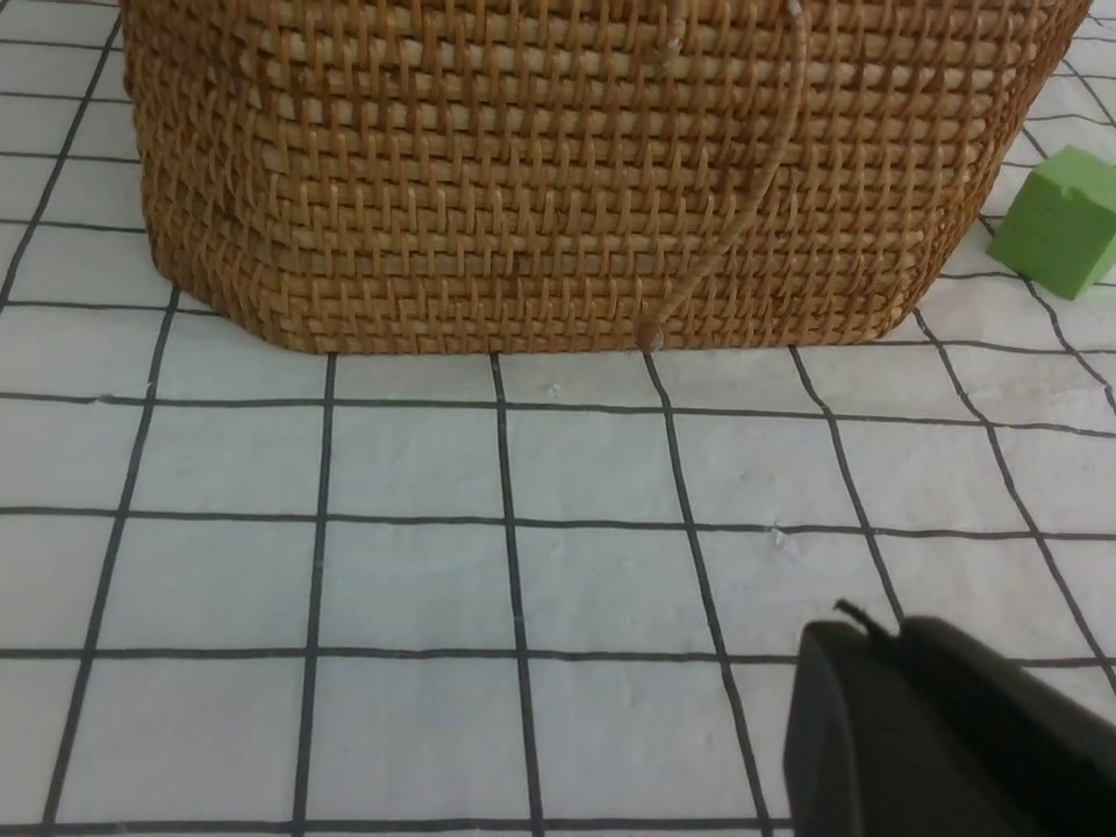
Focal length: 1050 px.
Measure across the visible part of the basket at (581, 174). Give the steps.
Real size ~ 23.9 cm
Edge pixels: (142, 177), (995, 177)
Size in pixels = 995 - 142 = 853 px
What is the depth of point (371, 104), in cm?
24.7
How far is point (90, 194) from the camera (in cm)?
34.6
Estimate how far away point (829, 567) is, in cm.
26.0
